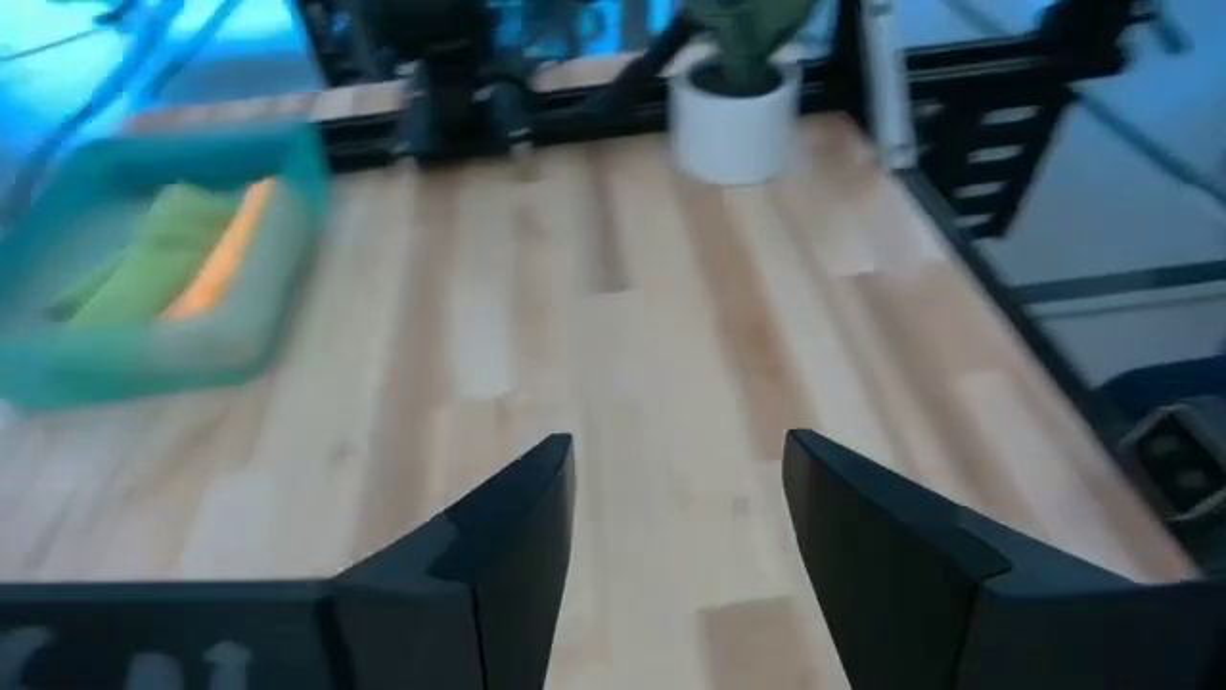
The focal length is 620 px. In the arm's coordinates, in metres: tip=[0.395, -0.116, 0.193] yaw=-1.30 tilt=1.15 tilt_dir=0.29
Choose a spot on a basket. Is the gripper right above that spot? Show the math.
Basket: pixel (115, 365)
Going straight down, the gripper lands: below the image
Gap right in the image ~ -0.328 m
Gap up in the image ~ 0.198 m
Image right, in the arm's axes = (cos(yaw), sin(yaw)) = (cos(-1.30), sin(-1.30)) = (0.267, -0.964)
Image up, in the arm's axes = (-sin(yaw), cos(yaw)) = (0.964, 0.267)
Move = gap right * image right + gap up * image up = -0.328 * (0.267, -0.964) + 0.198 * (0.964, 0.267) = (0.103, 0.369) m
Target = tip + move = (0.395, -0.116) + (0.103, 0.369) = (0.498, 0.253) m
Distance to move = sqrt(0.103**2 + 0.369**2) = 0.383 m
Lined up (within 0.02 m)? 0.383 >= 0.02, so no
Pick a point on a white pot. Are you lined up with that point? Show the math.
White pot: pixel (734, 117)
Going straight down, the gripper lands: below the image
Gap right in the image ~ 0.073 m
Gap up in the image ~ 0.408 m
Image right, in the arm's axes = (cos(yaw), sin(yaw)) = (cos(-1.30), sin(-1.30)) = (0.267, -0.964)
Image up, in the arm's axes = (-sin(yaw), cos(yaw)) = (0.964, 0.267)
Move = gap right * image right + gap up * image up = 0.073 * (0.267, -0.964) + 0.408 * (0.964, 0.267) = (0.413, 0.039) m
Target = tip + move = (0.395, -0.116) + (0.413, 0.039) = (0.808, -0.077) m
Distance to move = sqrt(0.413**2 + 0.039**2) = 0.415 m
Lined up (within 0.02 m)? 0.415 >= 0.02, so no
